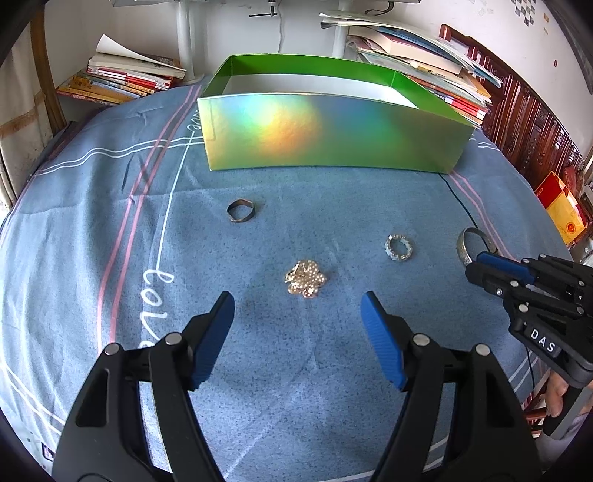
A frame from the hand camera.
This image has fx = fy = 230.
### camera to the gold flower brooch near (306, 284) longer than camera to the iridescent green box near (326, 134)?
nope

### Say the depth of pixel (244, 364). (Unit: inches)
4.2 inches

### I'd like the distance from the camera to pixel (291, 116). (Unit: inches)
6.3 inches

